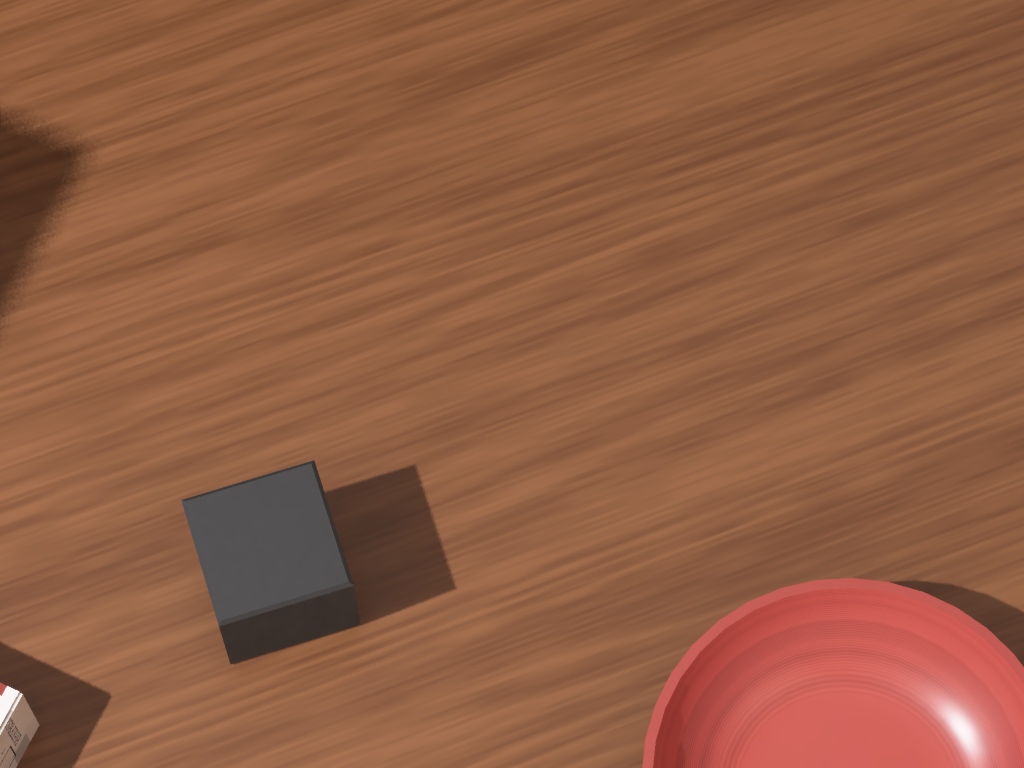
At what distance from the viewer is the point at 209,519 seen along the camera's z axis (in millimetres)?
896

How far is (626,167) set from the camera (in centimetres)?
98.2

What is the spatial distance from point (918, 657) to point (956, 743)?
0.027 metres

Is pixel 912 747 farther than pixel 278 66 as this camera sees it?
No

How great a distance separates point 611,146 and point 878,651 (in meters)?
0.185

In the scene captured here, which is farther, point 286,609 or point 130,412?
point 130,412

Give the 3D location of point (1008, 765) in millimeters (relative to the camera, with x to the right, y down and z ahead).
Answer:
(143, 110, 897)

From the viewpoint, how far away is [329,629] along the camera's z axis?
920 millimetres

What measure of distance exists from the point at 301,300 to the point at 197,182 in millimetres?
53

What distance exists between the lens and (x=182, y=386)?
3.133 feet

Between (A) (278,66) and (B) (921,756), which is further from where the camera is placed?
(A) (278,66)

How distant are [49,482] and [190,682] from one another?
7.7cm

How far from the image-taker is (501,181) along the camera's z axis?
0.980 m

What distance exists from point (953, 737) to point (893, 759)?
19mm

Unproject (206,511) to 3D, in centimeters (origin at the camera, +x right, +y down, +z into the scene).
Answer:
(-8.8, 3.7, 89.7)

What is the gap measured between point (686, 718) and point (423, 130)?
0.212m

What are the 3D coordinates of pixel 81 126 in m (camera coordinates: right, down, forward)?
(-0.136, -0.081, 0.988)

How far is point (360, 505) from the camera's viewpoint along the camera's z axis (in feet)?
3.085

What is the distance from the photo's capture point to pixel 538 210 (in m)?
0.976

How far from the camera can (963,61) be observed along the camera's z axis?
3.264ft

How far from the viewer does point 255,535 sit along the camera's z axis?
895 millimetres
